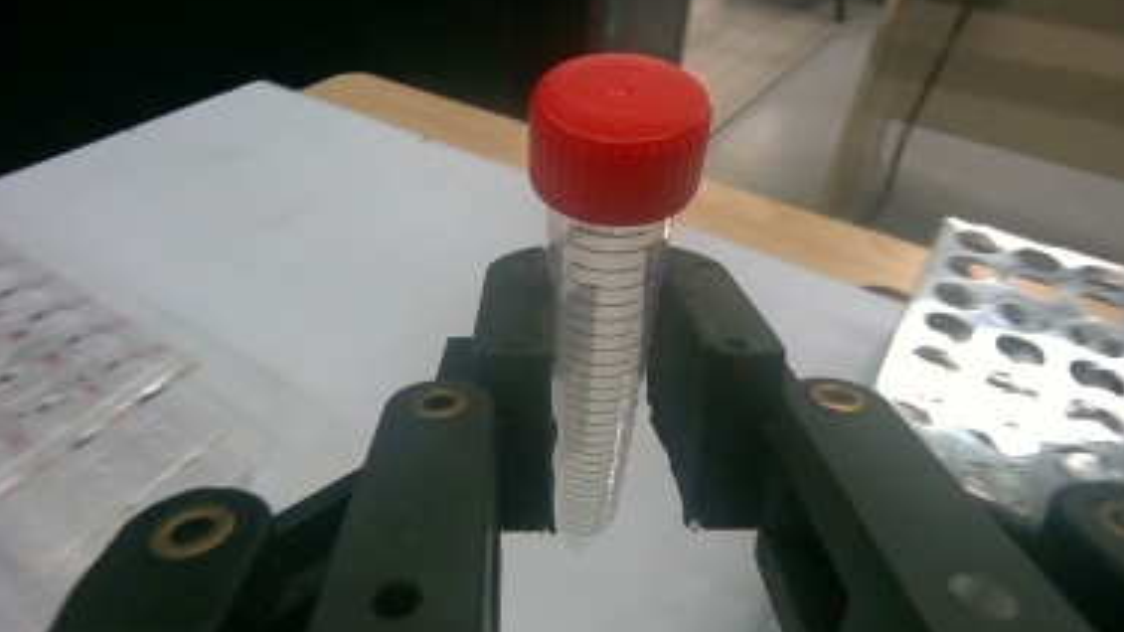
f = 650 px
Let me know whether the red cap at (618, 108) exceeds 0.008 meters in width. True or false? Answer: True
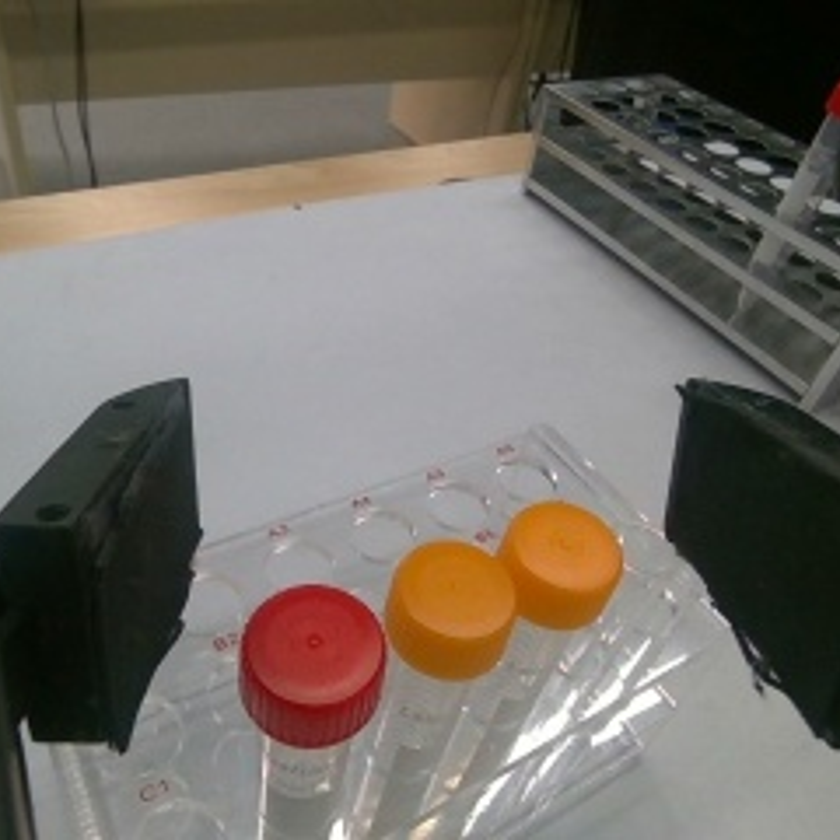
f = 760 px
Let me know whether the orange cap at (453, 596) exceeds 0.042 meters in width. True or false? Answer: False
